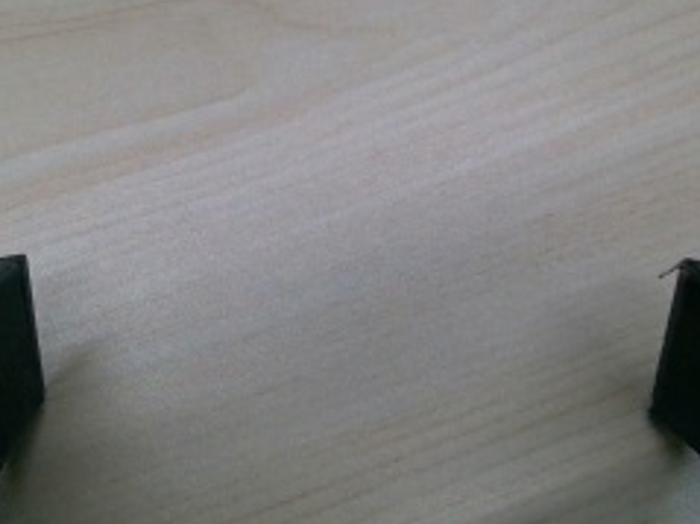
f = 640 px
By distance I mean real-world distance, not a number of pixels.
Point (235,294) and point (19,276) are 3.5 centimetres apart.
Measured point to point, point (616,516) and point (308,297) are 5.4 centimetres apart.
The direct distance between point (42,212) and point (695,235) works out to 11.3 centimetres.
